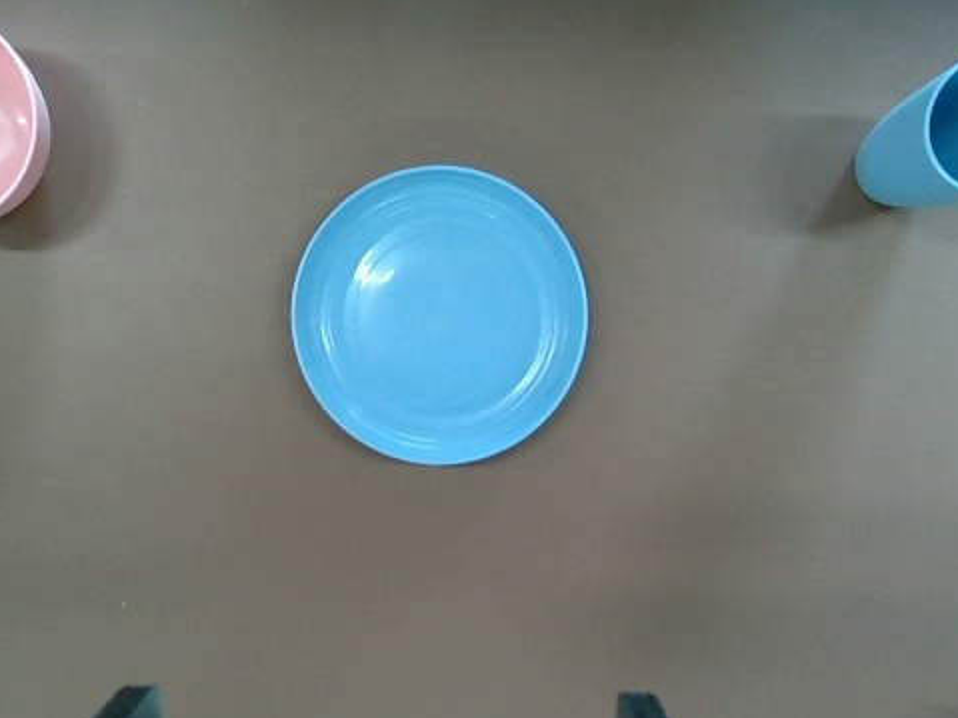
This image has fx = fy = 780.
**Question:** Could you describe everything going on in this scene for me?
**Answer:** A round, shiny blue plate lies on a plain brownish-grey surface. A pink bowl is partly visible at the left edge and a blue cup is partly visible at the right edge. Two dark tips, likely the gripper's fingers, poke in along the bottom.

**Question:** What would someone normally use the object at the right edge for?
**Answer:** It is normally used for drinking.

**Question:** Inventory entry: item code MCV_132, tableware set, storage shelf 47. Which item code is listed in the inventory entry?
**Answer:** MCV_132

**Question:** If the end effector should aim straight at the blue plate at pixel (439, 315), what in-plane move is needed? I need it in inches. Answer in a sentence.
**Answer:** The in-plane displacement between the gripper axis and the blue plate at pixel (439, 315) amounts to 0.3 inches to the right and 3.7 inches up.

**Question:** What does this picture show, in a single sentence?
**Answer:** It shows a view from above of some colourful tableware spread out on a plain brownish-grey surface.

